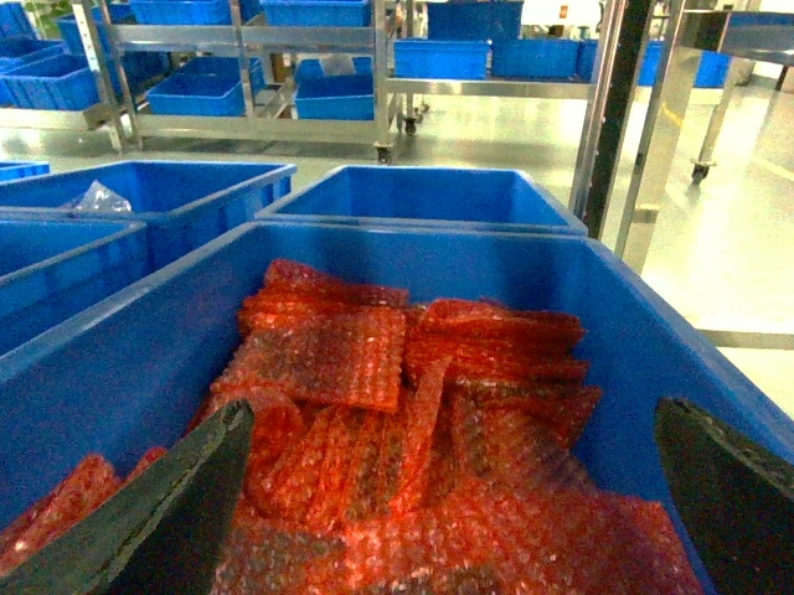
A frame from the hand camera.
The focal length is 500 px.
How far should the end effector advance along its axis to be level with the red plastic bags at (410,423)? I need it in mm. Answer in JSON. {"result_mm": 167}
